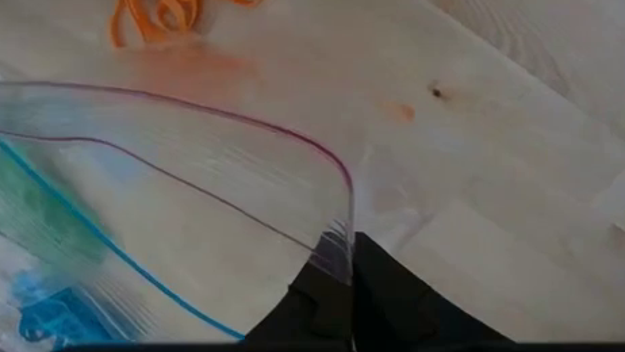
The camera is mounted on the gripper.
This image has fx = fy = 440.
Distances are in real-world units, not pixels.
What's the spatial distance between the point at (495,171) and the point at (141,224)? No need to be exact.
about 25 centimeters
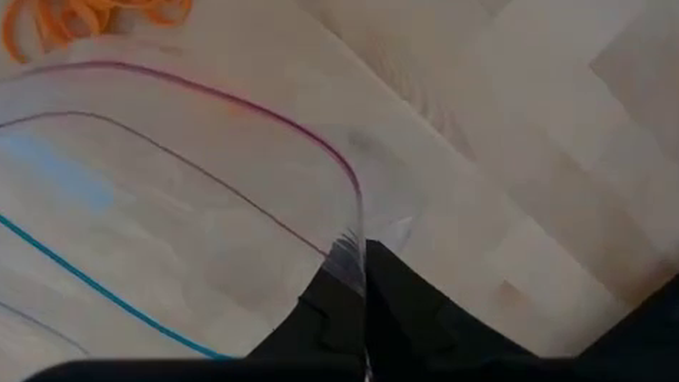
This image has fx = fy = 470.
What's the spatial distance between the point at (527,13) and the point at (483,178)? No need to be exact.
about 10 centimeters
